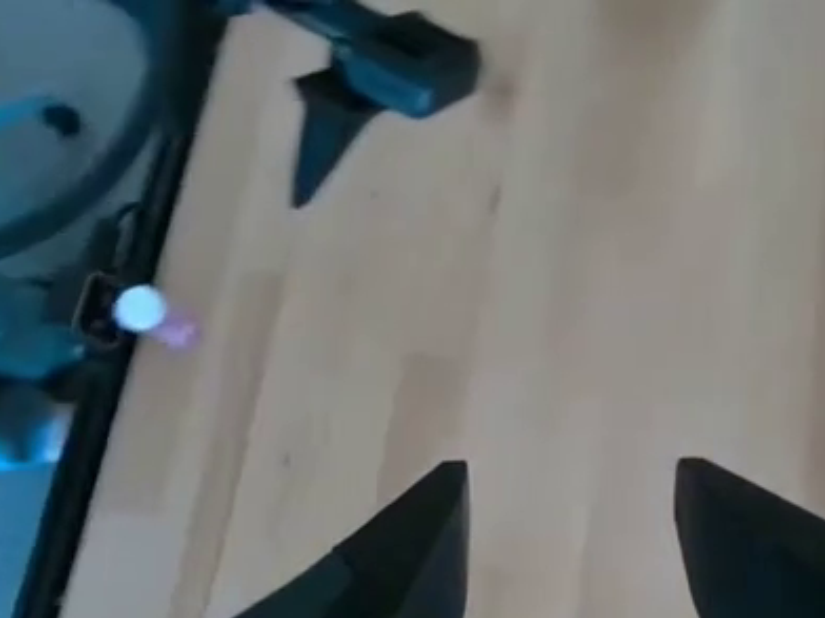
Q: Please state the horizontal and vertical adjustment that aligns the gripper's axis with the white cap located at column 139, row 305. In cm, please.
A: left by 24.2 cm, then down by 5.3 cm
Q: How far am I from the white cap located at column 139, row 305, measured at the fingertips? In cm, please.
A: 39.9 cm
